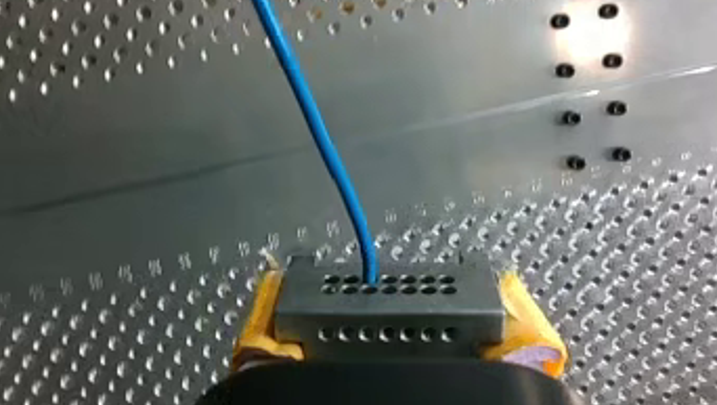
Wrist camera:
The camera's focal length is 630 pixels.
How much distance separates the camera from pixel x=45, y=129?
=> Roughly 400 mm from the viewpoint.
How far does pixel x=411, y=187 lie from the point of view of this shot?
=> Estimated at 415 mm.
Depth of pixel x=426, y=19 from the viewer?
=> I'd estimate 390 mm.
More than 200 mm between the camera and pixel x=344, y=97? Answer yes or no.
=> Yes
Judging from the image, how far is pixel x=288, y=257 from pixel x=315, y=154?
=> That's roughly 72 mm.
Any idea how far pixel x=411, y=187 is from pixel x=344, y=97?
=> Close to 73 mm.
